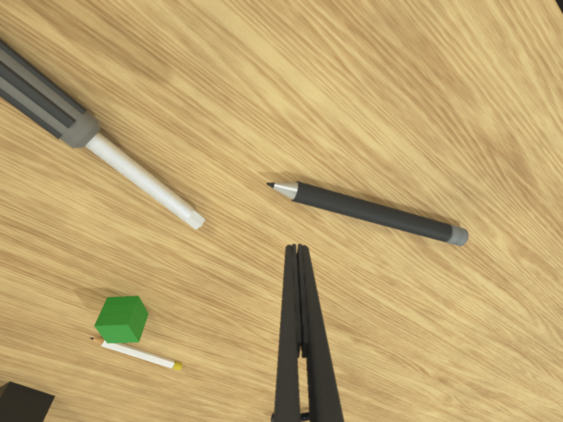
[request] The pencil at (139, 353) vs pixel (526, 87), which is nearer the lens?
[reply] pixel (526, 87)
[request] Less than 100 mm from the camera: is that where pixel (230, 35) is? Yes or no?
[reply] no
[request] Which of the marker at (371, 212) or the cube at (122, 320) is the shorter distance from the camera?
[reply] marker
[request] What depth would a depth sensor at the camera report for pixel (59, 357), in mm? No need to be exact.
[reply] 341
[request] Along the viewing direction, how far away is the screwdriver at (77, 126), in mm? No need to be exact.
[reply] 161
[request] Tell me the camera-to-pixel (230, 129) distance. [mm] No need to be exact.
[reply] 182
